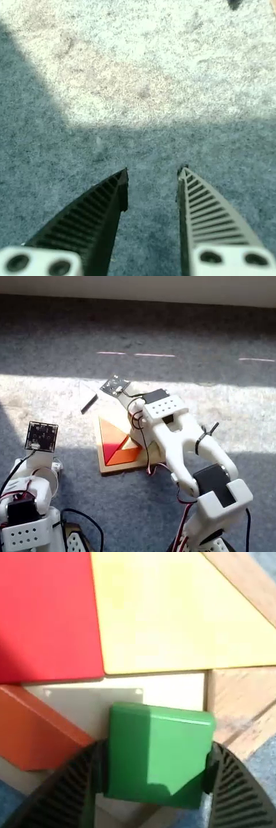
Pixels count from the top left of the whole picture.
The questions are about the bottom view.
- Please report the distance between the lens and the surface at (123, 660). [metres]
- Around 0.111 m.
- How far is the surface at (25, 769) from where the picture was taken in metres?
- Around 0.128 m.
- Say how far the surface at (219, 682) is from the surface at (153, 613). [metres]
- Around 0.033 m.
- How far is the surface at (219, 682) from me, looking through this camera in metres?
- Around 0.114 m.
